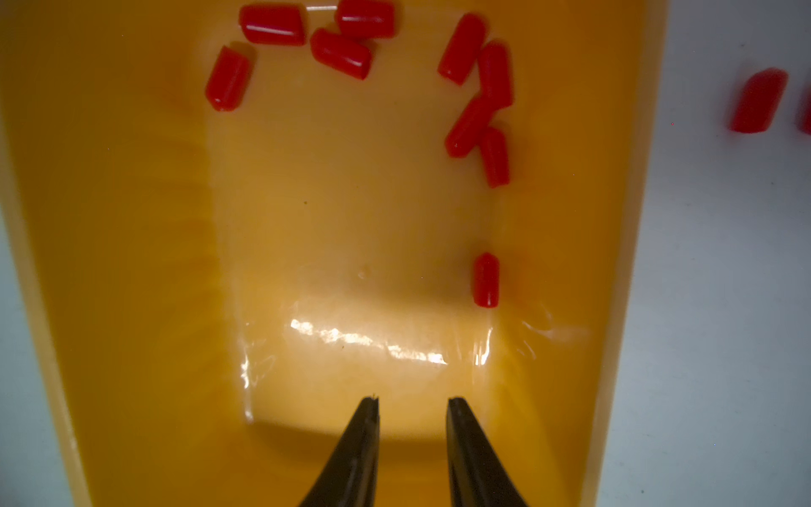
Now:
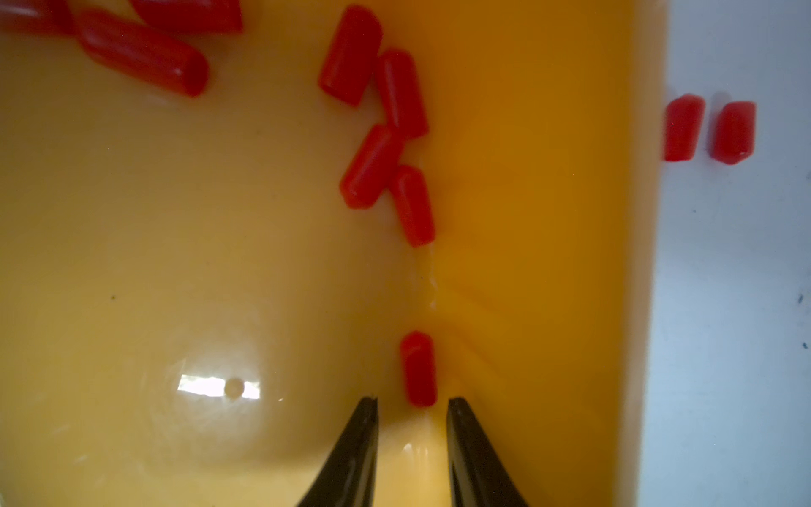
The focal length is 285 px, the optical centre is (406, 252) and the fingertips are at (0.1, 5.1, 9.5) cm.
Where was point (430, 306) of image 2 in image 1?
[499, 235]
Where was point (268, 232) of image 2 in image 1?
[397, 170]
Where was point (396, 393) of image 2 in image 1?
[469, 294]
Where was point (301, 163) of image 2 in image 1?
[422, 125]
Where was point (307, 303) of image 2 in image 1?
[415, 222]
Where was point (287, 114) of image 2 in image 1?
[416, 91]
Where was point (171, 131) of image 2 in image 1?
[349, 102]
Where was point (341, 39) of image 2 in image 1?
[458, 38]
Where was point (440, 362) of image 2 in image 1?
[502, 276]
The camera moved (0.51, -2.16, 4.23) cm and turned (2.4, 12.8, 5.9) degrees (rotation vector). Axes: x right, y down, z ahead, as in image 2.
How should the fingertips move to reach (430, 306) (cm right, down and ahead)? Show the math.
Match in image 1: (499, 235)
Lens distortion: small, but non-square pixels can throw off triangulation
Depth ≈ 10.1 cm
Right of the camera = (x − centre x) × depth ÷ focal length = (430 − 406) × 10.1 ÷ 285 = 0.9 cm
Down from the camera = (y − centre y) × depth ÷ focal length = (306 − 252) × 10.1 ÷ 285 = 1.9 cm
From the fingertips = (right, down, depth) − fingertips = (0.9, 1.9, 10.1) − (0.1, 5.1, 9.5) = (0.8, -3.2, 0.6) cm
If I closed now, would that point be between the fingertips? no
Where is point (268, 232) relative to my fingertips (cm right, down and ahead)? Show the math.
Match in image 1: (397, 170)
Lens distortion: small
With the camera's turn undone = (397, 170) rotated by (-2.4, -12.8, -5.9) degrees = (324, 185)
Parallax in x = 324 − 268 = 56 px
Pixels from centre = 324 − 406 = -82 px
Depth = (focal length × move right − pixels from centre × move ahead) ÷ parallax = (285 × 0.51 − (-82) × 4.23) ÷ 56 = (145.35 − (-346.86)) ÷ 56 = 492.21 ÷ 56 = 8.8 cm
Right of the camera = (x − centre x) × depth ÷ focal length = (268 − 406) × 8.8 ÷ 285 = -4.3 cm
Down from the camera = (y − centre y) × depth ÷ focal length = (232 − 252) × 8.8 ÷ 285 = -0.6 cm
From the fingertips = (right, down, depth) − fingertips = (-4.3, -0.6, 8.8) − (0.1, 5.1, 9.5) = (-4.4, -5.7, -0.7) cm
If I closed now, would that point be between the fingertips? no
